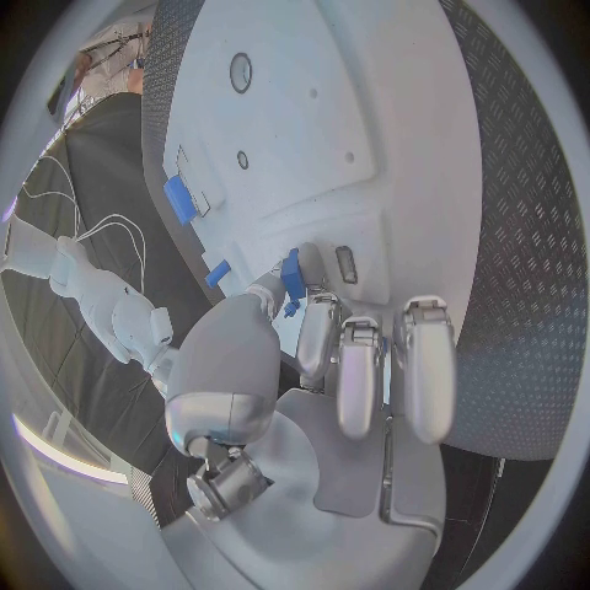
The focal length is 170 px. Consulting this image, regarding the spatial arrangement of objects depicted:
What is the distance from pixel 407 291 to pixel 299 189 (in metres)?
0.090

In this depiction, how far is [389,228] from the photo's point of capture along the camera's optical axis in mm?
84

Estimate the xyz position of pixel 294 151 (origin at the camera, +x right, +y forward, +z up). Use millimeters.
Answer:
(-2, 85, 70)

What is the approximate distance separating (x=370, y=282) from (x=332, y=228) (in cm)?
3.9

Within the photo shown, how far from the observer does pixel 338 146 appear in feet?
0.229

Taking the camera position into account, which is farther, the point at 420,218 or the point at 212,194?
the point at 212,194

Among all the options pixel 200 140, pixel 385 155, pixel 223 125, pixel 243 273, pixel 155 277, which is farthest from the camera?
pixel 155 277

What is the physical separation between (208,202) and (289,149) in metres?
0.120

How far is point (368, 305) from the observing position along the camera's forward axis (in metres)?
0.124

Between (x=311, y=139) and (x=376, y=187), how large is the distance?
0.041 metres

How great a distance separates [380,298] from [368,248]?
3.1 centimetres

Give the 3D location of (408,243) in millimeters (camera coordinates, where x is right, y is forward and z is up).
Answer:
(64, 81, 25)

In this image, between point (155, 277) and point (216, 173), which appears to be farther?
point (155, 277)

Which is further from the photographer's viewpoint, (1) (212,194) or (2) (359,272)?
(1) (212,194)

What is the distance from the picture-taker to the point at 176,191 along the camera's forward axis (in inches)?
7.65

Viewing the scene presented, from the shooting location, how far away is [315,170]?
8.5 cm

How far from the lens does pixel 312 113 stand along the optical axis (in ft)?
0.217

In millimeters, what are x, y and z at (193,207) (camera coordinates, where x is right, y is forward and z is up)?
(-163, 217, 114)

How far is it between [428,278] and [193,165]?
8.94 inches

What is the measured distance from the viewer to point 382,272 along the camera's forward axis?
0.317 ft

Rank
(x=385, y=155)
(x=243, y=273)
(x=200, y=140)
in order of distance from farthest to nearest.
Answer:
(x=243, y=273) > (x=200, y=140) > (x=385, y=155)

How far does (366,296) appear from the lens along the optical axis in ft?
0.376

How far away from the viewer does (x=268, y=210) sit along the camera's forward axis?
0.427 ft
